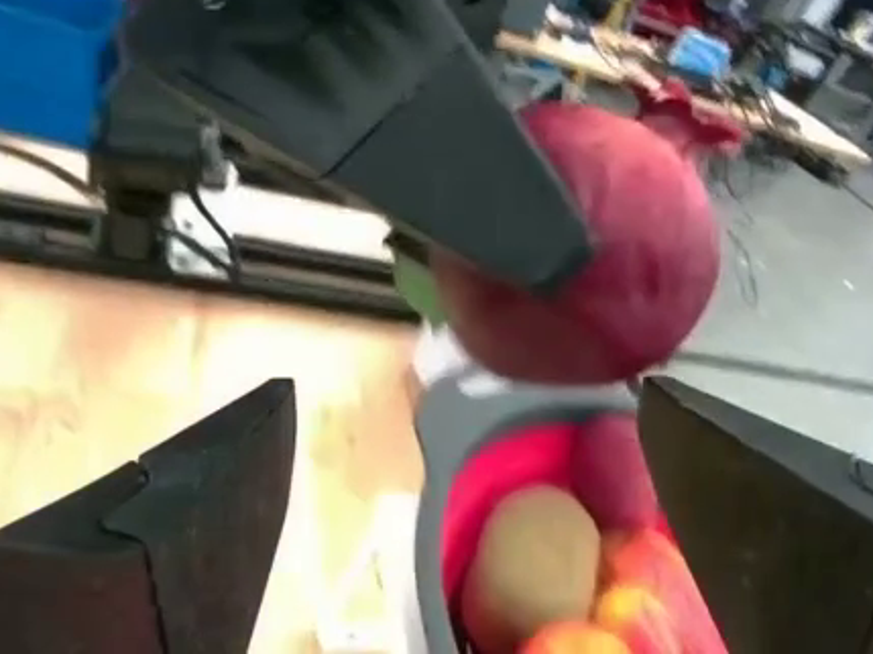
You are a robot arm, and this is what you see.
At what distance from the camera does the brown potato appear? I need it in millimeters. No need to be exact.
232 millimetres.
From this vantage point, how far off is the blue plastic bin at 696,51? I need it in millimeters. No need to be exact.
2482 millimetres.
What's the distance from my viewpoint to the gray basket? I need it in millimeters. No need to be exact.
247 millimetres.
